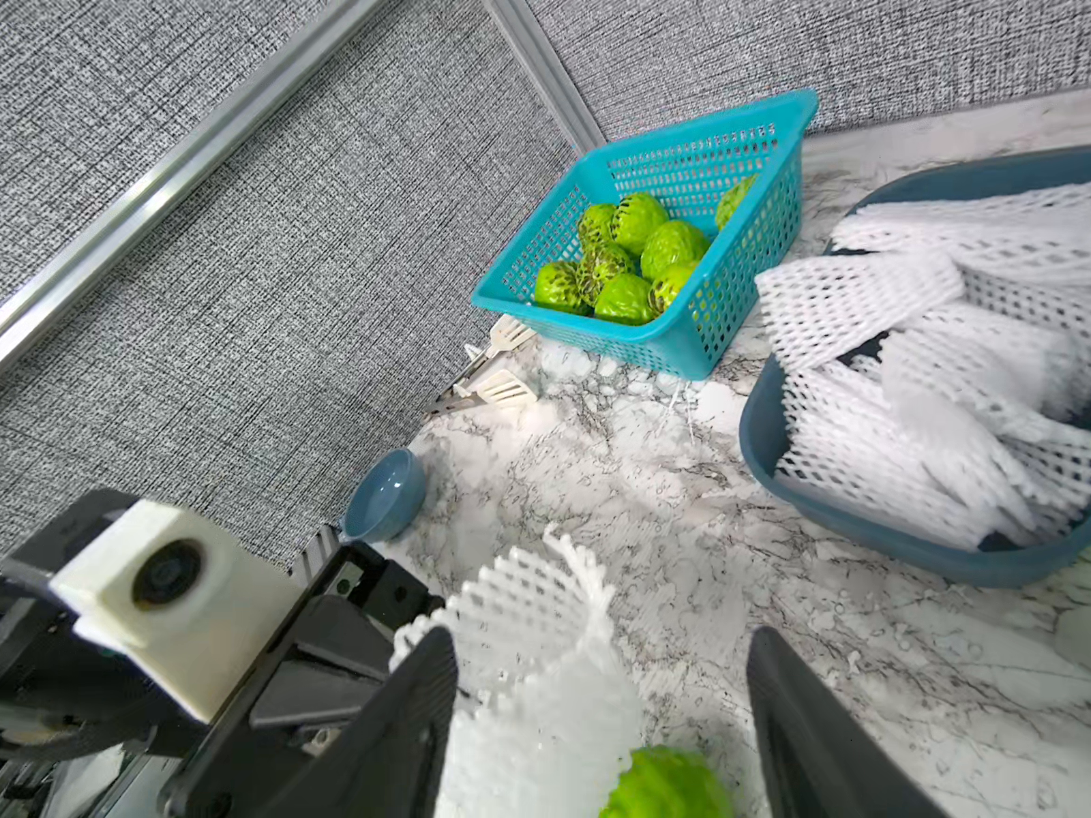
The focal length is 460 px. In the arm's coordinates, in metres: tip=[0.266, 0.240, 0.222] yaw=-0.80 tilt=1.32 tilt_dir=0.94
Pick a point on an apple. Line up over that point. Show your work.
Apple: pixel (665, 782)
Going straight down, the gripper lands at: (854, 800)
Gap right in the image: about -0.071 m
Gap up in the image: about 0.004 m
Image right, in the arm's axes = (cos(yaw), sin(yaw)) = (cos(-0.80), sin(-0.80)) = (0.697, -0.717)
Image up, in the arm's axes = (-sin(yaw), cos(yaw)) = (0.717, 0.697)
Move = gap right * image right + gap up * image up = -0.071 * (0.697, -0.717) + 0.004 * (0.717, 0.697) = (-0.047, 0.054) m
Goal = tip + move = (0.266, 0.240) + (-0.047, 0.054) = (0.219, 0.294) m
Length of the move = sqrt((-0.047)^2 + 0.054^2) = 0.072 m
Lined up to begin with (within 0.02 m)? 0.072 >= 0.02, so no
